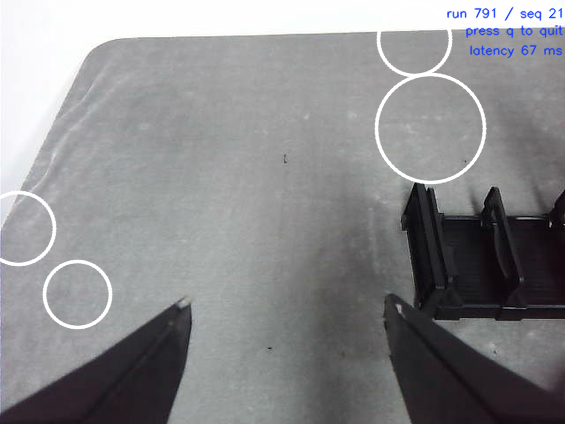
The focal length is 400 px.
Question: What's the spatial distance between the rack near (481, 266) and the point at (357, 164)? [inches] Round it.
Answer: Roughly 8 inches

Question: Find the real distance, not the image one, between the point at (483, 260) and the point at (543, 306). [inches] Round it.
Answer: Roughly 3 inches

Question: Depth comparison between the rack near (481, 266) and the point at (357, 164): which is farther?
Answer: The point at (357, 164)

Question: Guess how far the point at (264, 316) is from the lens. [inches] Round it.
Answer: Roughly 17 inches

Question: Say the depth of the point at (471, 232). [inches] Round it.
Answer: Roughly 18 inches

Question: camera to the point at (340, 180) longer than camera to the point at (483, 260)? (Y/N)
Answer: Y

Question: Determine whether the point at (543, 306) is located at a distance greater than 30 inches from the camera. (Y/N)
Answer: N

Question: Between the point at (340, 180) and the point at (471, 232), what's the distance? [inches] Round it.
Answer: Roughly 7 inches

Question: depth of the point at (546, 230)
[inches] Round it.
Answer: Roughly 18 inches

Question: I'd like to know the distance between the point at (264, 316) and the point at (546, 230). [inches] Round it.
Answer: Roughly 13 inches

